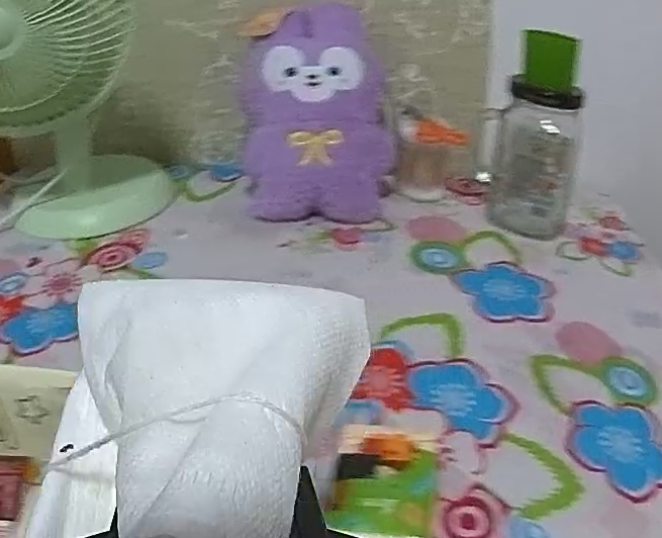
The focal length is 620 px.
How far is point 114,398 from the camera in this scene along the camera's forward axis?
11.6 centimetres

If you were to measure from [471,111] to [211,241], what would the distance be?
32.5 centimetres

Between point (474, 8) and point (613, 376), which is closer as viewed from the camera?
point (613, 376)

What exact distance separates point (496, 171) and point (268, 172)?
0.214 metres

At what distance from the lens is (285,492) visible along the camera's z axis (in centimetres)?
9.3

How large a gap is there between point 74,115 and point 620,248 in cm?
51.6

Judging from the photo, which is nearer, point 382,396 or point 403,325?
point 382,396

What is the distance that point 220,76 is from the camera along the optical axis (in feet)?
2.131

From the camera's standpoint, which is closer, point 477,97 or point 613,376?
point 613,376

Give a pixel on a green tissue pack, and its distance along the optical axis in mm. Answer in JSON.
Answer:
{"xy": [380, 486], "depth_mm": 285}

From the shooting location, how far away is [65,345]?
40.6 centimetres

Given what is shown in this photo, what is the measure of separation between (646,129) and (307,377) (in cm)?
68.7

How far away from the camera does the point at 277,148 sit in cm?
55.4

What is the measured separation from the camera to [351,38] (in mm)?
581

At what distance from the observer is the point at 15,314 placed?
435 mm

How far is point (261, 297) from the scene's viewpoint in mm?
125

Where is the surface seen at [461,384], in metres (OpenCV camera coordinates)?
(0.085, 0.072, 0.391)

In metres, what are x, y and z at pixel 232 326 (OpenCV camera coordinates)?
(-0.019, 0.011, 0.118)
